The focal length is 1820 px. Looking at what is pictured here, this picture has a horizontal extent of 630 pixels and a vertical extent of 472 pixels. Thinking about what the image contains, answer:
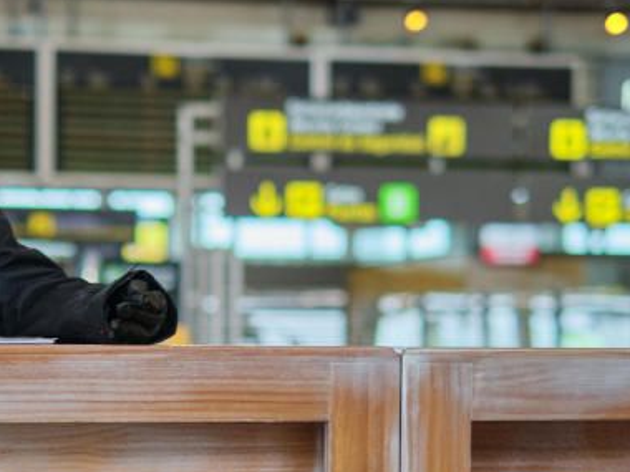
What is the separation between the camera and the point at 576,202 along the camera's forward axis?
11.8m

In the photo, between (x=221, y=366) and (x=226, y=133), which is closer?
(x=221, y=366)

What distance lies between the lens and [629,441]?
1.88 m

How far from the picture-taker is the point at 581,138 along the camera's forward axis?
11.7m

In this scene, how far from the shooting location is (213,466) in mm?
1727

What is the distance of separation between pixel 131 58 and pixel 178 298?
5.10 ft

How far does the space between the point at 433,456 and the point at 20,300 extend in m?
0.65

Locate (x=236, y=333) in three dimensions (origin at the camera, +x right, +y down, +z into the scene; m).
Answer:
(-0.47, 0.58, 10.73)

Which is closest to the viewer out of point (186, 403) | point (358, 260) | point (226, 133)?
point (186, 403)

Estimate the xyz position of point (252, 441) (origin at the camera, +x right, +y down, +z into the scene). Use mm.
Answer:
(-60, 199, 1748)

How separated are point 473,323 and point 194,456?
12.2 metres

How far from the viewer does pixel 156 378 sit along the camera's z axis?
1.62 meters

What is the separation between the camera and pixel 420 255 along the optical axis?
1526 cm

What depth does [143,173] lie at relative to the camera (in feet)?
37.6

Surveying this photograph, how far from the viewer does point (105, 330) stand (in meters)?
1.98

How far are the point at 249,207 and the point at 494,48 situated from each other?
3821mm

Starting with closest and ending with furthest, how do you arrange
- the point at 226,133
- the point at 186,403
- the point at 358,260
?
the point at 186,403 → the point at 226,133 → the point at 358,260

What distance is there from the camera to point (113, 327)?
1.96 m

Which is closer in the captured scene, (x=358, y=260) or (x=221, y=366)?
(x=221, y=366)

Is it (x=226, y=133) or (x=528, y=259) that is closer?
(x=226, y=133)

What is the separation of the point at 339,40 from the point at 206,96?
7.30 feet

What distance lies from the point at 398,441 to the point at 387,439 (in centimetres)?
1

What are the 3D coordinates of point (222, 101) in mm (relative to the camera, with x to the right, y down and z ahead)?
(-554, -805, 10997)
